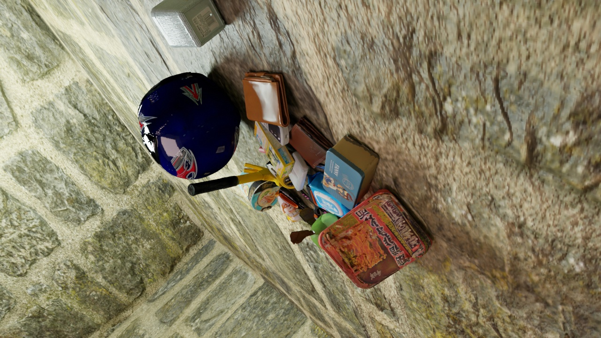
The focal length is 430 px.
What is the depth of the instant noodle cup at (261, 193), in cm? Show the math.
Endpoints: (239, 186), (279, 186)
Actual span ≈ 12.7 cm
Span in the image = 279 − 239 = 40 px
Distance = focal length × actual span / span in the image = 430 × 12.7 / 40 = 136.5 cm
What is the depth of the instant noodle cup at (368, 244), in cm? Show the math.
Endpoints: (340, 268), (411, 216)
Actual span ≈ 18.2 cm
Span in the image = √((411 − 340)² + (268 − 216)²) = 88 px
Distance = focal length × actual span / span in the image = 430 × 18.2 / 88 = 88.9 cm
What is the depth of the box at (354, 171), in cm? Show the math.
Endpoints: (367, 146), (331, 194)
Actual span ≈ 12.0 cm
Span in the image = √((367 − 331)² + (194 − 146)²) = 60 px
Distance = focal length × actual span / span in the image = 430 × 12.0 / 60 = 86.0 cm
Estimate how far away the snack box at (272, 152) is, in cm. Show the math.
Endpoints: (257, 121), (286, 177)
Actual span ≈ 15.2 cm
Span in the image = √((286 − 257)² + (177 − 121)²) = 63 px
Distance = focal length × actual span / span in the image = 430 × 15.2 / 63 = 103.7 cm
